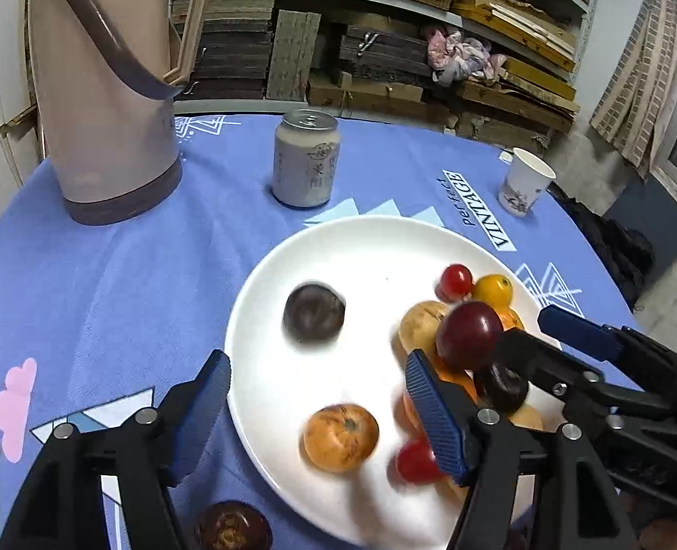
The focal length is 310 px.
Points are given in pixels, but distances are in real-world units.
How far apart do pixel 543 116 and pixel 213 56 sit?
1481 millimetres

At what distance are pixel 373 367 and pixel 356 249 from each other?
0.100 metres

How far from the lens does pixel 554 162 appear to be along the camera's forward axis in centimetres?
135.1

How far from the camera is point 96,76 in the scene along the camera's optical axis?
153 mm

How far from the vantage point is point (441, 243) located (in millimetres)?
274

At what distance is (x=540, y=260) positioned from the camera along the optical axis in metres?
0.343

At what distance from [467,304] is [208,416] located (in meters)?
0.140

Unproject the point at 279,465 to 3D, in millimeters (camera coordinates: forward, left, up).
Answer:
(134, 28, -96)

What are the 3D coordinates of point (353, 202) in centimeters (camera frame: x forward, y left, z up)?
(34.0, -1.7, 8.0)

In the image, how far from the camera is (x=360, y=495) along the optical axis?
0.472 feet

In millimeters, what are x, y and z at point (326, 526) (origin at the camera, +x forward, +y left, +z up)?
(109, 3, -117)

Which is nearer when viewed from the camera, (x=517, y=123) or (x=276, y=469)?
(x=276, y=469)

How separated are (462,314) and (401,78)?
49.17 inches

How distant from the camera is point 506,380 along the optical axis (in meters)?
0.162

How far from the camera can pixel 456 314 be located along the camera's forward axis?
0.533ft

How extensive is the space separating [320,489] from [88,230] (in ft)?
1.042

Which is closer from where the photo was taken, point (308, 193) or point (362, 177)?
point (308, 193)

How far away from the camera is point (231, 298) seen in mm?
227

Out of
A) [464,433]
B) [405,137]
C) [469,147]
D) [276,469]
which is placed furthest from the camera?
[469,147]

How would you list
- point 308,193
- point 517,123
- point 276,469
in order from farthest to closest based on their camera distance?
point 517,123
point 308,193
point 276,469

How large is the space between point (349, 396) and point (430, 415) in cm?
10.7

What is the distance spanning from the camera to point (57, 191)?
0.269 meters

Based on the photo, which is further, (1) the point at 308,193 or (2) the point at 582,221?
(2) the point at 582,221
